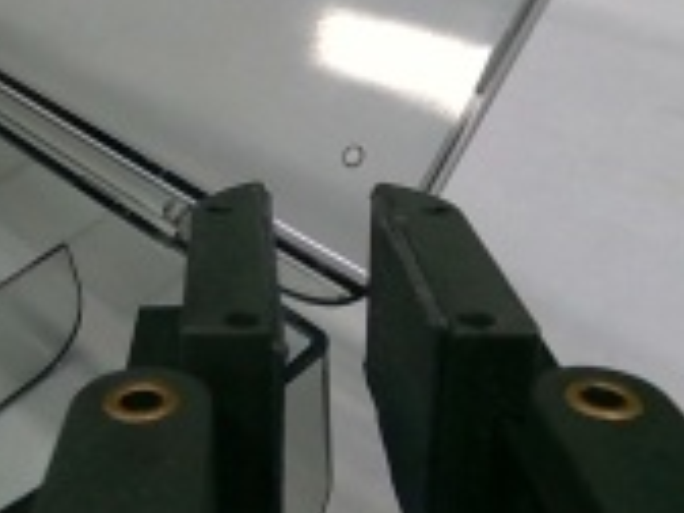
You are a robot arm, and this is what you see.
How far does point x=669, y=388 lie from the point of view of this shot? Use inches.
6.3 inches, roughly.
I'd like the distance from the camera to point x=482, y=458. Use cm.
Depth: 7.5 centimeters.
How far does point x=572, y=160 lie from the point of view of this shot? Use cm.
The depth is 20.5 centimeters.
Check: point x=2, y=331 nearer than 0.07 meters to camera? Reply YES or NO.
NO
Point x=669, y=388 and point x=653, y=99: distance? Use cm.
Best guess: 8.8 centimeters.
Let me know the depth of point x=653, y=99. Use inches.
I'd estimate 8.7 inches.
